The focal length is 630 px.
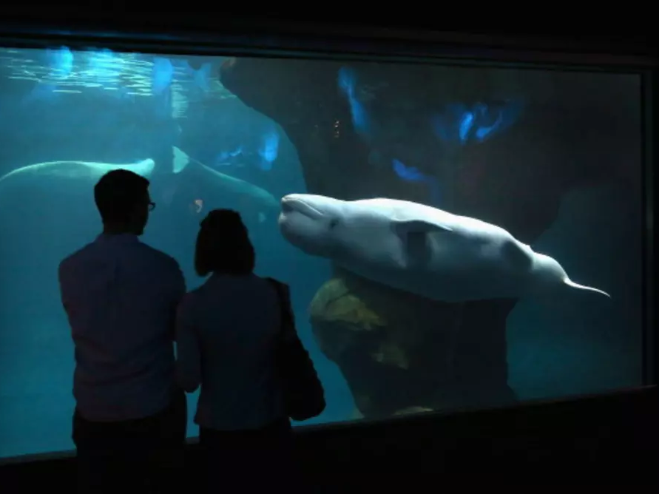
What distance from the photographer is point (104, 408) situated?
2089 mm

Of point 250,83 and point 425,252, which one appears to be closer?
point 425,252

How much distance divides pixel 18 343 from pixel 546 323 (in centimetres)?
833

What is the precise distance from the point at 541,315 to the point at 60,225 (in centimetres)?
812

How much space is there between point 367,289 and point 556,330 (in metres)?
5.13

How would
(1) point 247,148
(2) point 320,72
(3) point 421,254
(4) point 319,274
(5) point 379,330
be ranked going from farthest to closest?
(1) point 247,148 > (4) point 319,274 > (2) point 320,72 > (5) point 379,330 > (3) point 421,254

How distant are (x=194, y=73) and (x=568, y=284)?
739 centimetres

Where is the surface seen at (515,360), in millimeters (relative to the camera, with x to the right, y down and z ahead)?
(3112, 1903, 10488)

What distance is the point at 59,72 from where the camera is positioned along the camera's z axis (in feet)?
33.0

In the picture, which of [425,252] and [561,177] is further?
[561,177]

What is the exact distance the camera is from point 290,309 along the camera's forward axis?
221 cm

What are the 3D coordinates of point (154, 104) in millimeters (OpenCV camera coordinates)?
(-3187, -2599, 11466)

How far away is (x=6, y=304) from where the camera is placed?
9.59 meters

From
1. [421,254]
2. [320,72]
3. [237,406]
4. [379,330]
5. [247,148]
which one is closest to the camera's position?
[237,406]

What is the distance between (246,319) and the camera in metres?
2.11

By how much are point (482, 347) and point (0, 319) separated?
17.1 ft

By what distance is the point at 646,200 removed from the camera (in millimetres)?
4353

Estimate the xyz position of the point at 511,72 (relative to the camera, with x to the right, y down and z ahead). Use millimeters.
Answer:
(1930, -1847, 6636)

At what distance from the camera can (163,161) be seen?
1114cm

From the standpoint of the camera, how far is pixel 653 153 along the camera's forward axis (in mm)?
4294

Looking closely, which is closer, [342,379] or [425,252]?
[425,252]

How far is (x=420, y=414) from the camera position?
12.3 feet

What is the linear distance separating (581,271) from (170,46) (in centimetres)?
711
